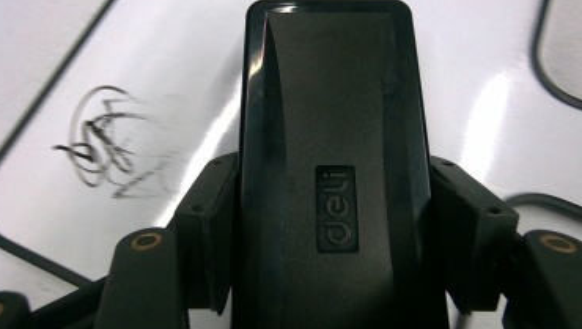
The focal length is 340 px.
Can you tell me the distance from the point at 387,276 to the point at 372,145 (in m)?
0.029

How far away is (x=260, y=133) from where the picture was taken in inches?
3.17

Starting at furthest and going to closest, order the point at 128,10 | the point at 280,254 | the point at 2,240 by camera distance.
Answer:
the point at 128,10 → the point at 2,240 → the point at 280,254

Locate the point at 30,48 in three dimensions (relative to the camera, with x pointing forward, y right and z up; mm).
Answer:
(137, -104, 46)

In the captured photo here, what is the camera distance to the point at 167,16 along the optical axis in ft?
0.446

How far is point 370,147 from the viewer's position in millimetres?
79

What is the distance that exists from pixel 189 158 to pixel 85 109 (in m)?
0.044

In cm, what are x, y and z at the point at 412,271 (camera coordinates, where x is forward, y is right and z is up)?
(7.1, 2.5, -2.2)

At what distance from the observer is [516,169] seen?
0.378ft

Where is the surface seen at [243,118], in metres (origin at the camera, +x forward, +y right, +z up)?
(0.083, -0.012, 0.011)

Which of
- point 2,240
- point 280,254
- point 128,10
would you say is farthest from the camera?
point 128,10

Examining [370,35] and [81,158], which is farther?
[81,158]

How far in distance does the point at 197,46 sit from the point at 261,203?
0.084 m

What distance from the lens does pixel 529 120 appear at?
0.393 ft

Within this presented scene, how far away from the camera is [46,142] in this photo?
12.3 cm

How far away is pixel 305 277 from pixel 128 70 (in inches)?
4.18

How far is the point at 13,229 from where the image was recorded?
0.116 meters

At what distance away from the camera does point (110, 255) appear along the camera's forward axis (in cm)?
11.2

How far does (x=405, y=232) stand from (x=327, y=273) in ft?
0.062

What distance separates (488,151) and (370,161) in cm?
6.4

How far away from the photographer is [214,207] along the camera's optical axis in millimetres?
67

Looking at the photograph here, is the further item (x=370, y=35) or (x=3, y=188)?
(x=3, y=188)

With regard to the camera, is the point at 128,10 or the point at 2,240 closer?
the point at 2,240
